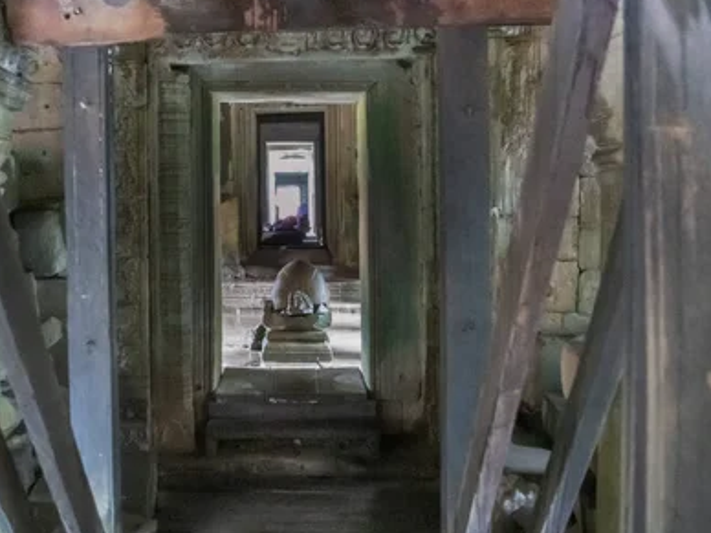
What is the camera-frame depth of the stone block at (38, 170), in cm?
301.6
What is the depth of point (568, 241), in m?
3.512
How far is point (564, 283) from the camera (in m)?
3.535
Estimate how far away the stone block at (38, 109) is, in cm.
304.1
